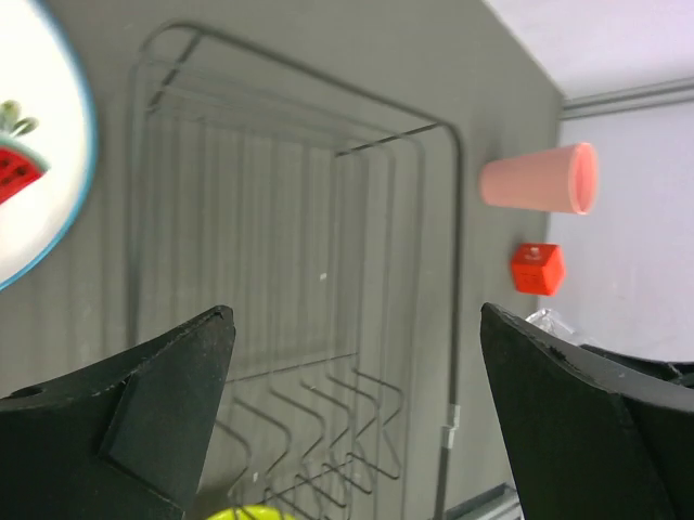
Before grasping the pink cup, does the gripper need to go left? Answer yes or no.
No.
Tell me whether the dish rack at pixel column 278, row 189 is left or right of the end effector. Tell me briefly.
Easy: left.
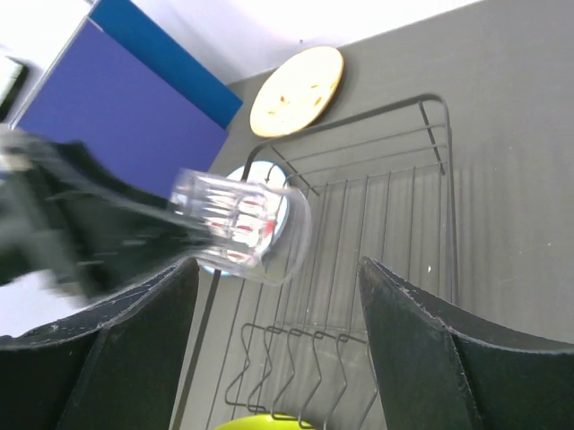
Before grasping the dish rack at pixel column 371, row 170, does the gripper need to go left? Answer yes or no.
No.
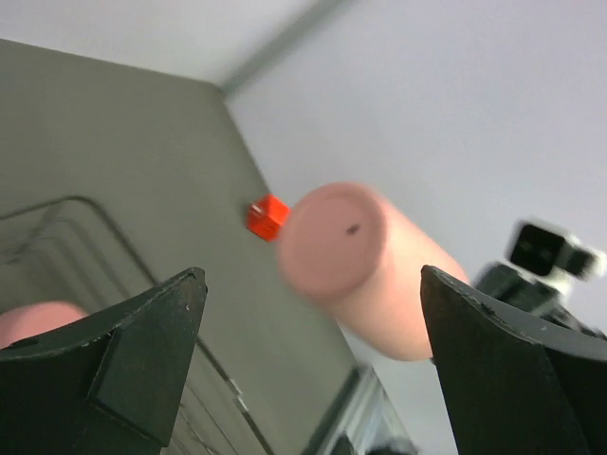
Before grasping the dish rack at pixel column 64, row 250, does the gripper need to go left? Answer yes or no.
Yes.
